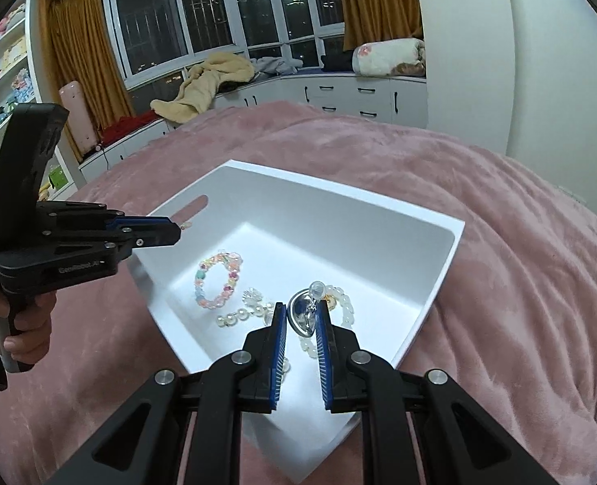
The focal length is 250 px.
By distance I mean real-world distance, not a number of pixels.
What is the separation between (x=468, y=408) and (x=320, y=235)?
0.725 ft

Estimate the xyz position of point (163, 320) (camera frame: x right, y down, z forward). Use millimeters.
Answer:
(-88, 50, 139)

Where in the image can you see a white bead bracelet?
(347,304)

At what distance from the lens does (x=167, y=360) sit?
21.9 centimetres

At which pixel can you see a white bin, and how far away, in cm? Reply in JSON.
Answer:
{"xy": [445, 268], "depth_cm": 12.9}

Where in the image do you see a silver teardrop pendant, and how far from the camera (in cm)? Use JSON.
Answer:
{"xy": [302, 314], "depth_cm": 11.9}

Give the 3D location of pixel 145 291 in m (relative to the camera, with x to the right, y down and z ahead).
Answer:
(-0.116, 0.037, 0.162)

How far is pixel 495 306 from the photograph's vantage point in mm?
175

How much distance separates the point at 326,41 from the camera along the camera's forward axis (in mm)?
1873

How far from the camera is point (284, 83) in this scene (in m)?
1.840

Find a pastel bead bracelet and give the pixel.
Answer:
(217, 280)

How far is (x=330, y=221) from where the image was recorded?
233mm

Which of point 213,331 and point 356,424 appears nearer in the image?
point 356,424

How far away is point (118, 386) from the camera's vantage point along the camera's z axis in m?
0.196

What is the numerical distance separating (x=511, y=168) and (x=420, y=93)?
1.071 meters

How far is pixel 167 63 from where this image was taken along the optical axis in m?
1.612

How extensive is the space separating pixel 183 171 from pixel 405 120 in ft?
4.325

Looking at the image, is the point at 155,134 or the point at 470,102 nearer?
the point at 470,102

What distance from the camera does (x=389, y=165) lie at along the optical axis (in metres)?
0.391

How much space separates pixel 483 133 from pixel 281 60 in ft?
5.770

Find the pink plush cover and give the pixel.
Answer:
[526, 260]

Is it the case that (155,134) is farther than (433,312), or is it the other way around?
(155,134)

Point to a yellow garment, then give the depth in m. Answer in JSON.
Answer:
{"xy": [209, 84], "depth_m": 1.575}
